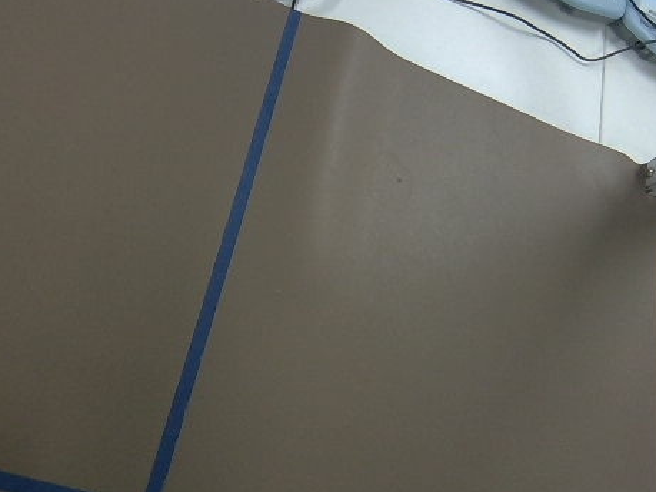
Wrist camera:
Could you tell me how far apart pixel (x=543, y=478) and pixel (x=162, y=86) really are? distance from pixel (x=543, y=478) to pixel (x=162, y=86) is roughly 40.9 cm
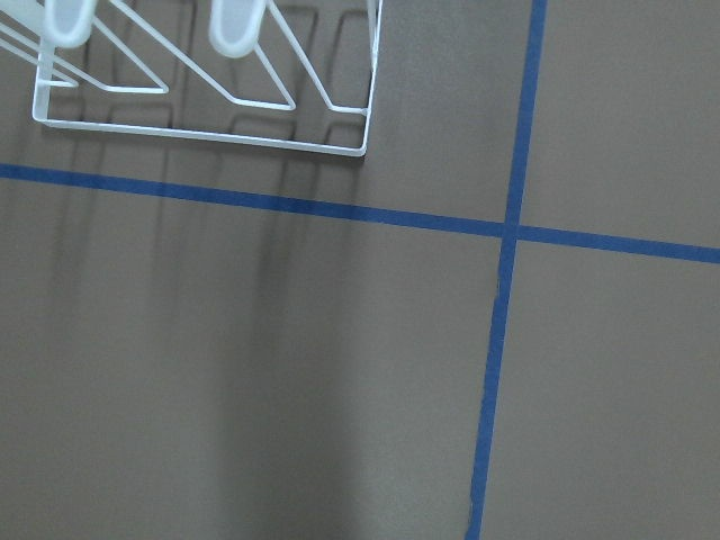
Could you tell me how far apart pixel (x=432, y=446) and pixel (x=543, y=239) really are? distance from pixel (x=432, y=446) to pixel (x=543, y=239) is roughly 15.7 cm
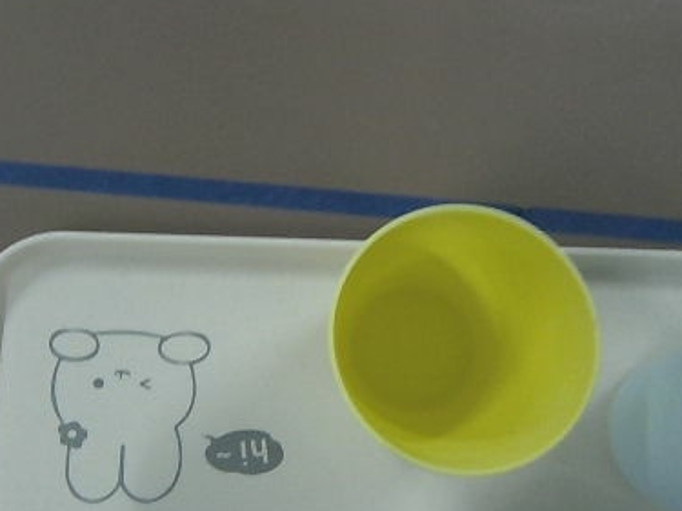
Could you tell me how far apart pixel (x=508, y=335) and pixel (x=22, y=382) really are? distance from pixel (x=508, y=335) to pixel (x=22, y=382) is roughly 17.5 cm
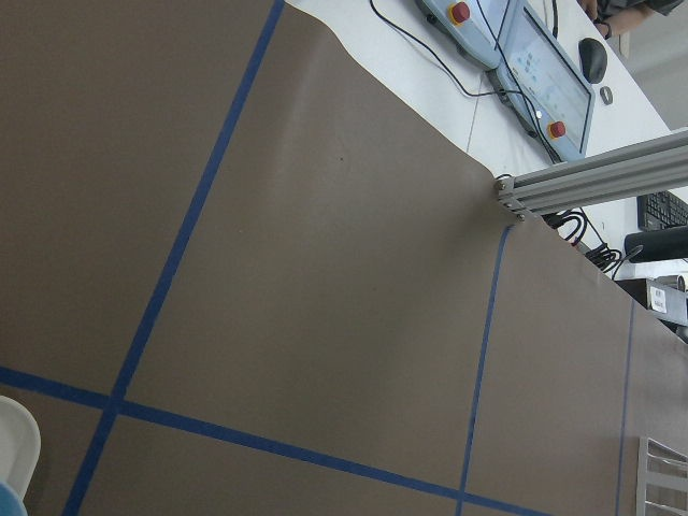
Could you tell me how far apart pixel (x=274, y=280) and pixel (x=55, y=360) really are? distance from pixel (x=274, y=280) to pixel (x=55, y=360) is roughly 18.1 cm
